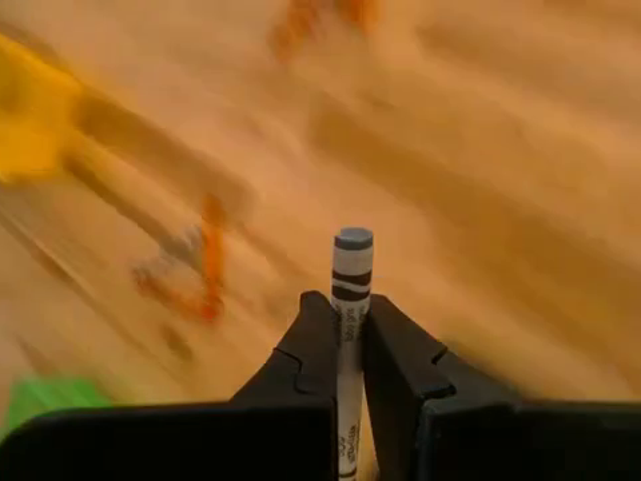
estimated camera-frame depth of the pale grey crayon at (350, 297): 9.2 cm
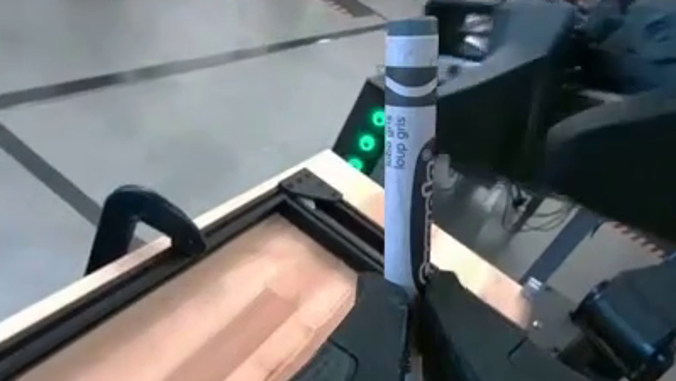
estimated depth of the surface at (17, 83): 208.8 cm
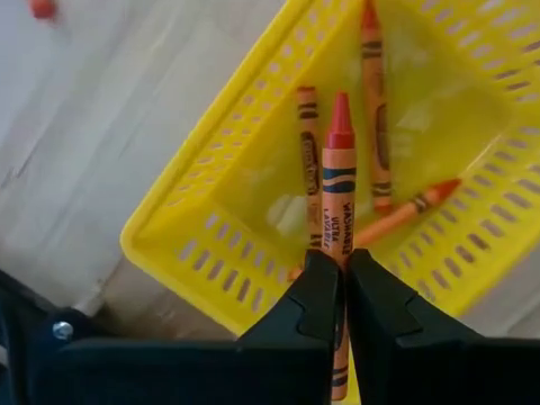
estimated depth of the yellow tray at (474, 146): 16.0 cm
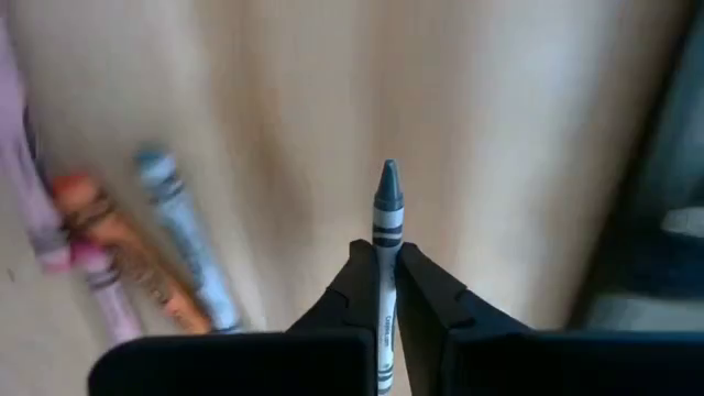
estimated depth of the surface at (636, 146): 14.3 cm
